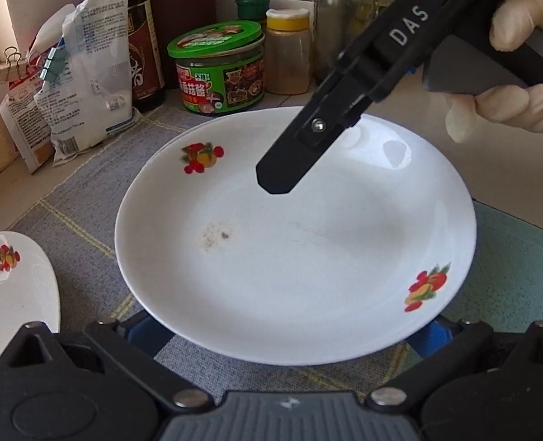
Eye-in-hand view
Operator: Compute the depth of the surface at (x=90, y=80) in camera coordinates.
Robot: I'd say 0.282 metres.
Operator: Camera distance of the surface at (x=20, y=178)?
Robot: About 0.300 metres.
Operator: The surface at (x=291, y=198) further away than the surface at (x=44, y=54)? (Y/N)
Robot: N
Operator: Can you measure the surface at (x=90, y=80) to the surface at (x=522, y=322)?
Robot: Estimated: 0.416 metres.
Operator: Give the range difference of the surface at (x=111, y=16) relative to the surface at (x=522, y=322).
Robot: 0.097 metres farther.
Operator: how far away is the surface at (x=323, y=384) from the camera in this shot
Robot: 0.160 metres.
